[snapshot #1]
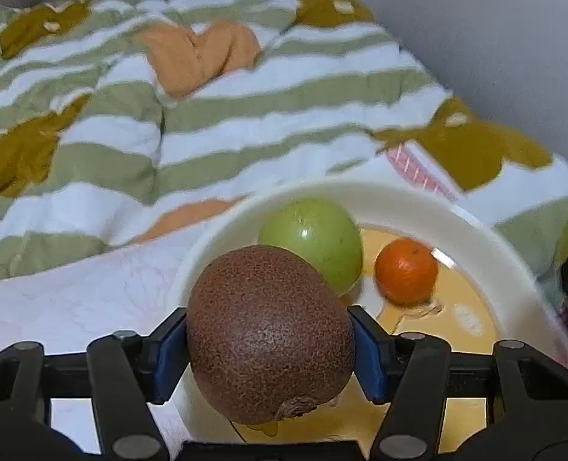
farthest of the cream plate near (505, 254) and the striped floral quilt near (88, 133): The striped floral quilt
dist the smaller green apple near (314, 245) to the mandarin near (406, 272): 5.5 cm
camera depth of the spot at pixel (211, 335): 12.8 cm
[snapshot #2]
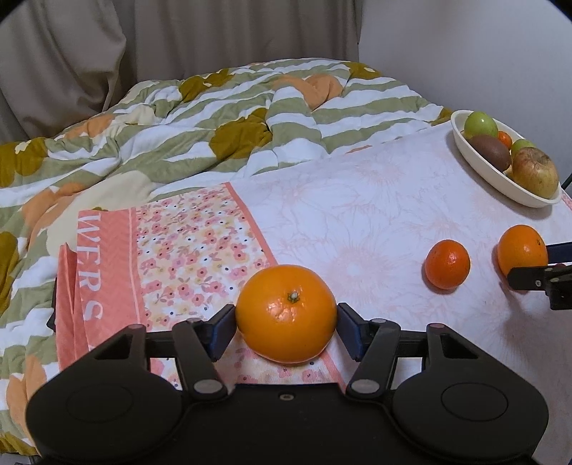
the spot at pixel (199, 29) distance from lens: 83.8 cm
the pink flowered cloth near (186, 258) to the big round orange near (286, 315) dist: 11.7 cm
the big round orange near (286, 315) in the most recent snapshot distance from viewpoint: 12.9 cm
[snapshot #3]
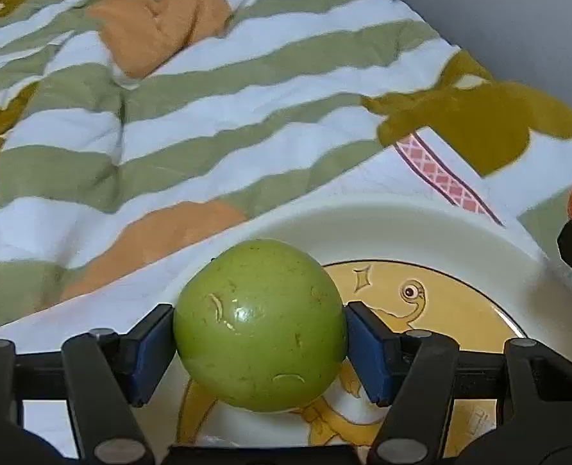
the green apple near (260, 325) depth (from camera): 12.6 cm
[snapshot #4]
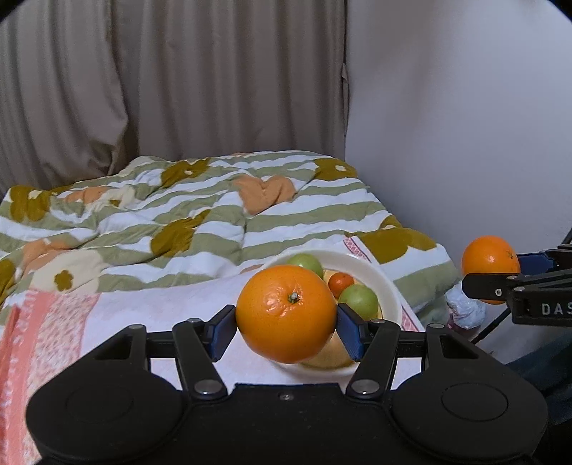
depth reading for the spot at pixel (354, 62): 102.7 cm
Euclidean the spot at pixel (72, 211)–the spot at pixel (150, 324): 81.9 cm
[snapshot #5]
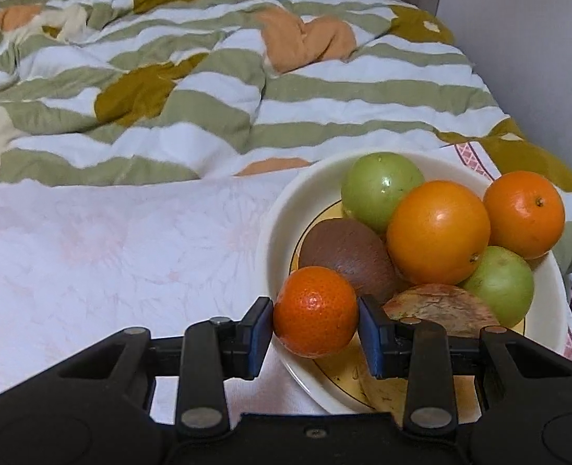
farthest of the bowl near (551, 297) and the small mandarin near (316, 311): The bowl
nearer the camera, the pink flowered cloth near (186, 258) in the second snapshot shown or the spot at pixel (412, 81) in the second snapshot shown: The pink flowered cloth near (186, 258) in the second snapshot shown
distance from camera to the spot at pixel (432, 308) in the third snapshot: 21.1 cm
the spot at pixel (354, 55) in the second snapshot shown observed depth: 111.1 cm
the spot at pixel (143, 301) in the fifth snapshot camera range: 22.3 cm
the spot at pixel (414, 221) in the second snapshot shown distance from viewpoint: 22.5 cm
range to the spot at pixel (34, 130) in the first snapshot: 58.2 cm
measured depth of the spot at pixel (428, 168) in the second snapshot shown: 26.9 cm
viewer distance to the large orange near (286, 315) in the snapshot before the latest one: 12.8 cm
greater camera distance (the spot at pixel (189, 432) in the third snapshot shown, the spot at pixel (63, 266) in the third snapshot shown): The spot at pixel (63, 266) in the third snapshot shown
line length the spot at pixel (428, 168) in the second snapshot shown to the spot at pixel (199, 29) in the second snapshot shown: 119.1 cm
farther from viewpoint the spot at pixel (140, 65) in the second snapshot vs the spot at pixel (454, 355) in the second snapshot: The spot at pixel (140, 65) in the second snapshot
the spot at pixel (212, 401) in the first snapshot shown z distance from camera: 13.0 cm
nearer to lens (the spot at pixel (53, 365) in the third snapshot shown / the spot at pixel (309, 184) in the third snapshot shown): The spot at pixel (53, 365) in the third snapshot shown
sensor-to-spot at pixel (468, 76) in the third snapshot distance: 49.8 cm
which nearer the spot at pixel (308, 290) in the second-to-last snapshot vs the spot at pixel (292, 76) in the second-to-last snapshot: The spot at pixel (308, 290) in the second-to-last snapshot
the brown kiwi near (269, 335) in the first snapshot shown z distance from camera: 12.4 cm
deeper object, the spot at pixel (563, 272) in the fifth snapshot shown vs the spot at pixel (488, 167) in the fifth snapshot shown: The spot at pixel (563, 272) in the fifth snapshot shown
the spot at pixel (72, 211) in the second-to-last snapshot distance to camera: 77.6 cm
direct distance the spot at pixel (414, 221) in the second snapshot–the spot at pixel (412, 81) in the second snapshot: 109.1 cm
